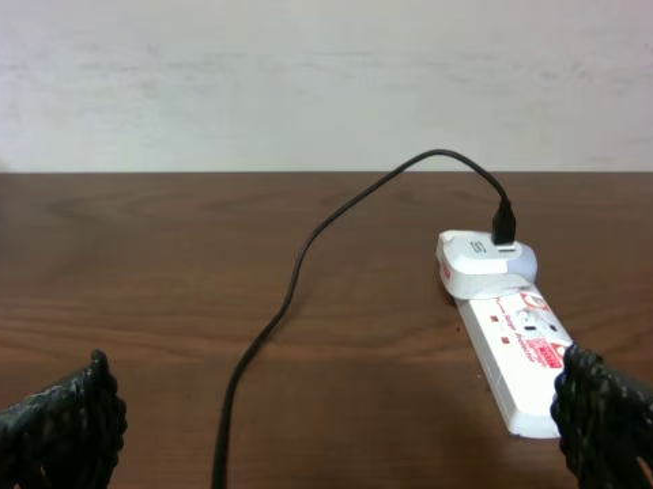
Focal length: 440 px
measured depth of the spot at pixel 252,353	13.0 in
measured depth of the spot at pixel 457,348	13.1 in
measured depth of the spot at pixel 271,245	18.1 in
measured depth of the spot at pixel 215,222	19.7 in
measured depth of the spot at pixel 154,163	24.2 in
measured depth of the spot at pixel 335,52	21.2 in
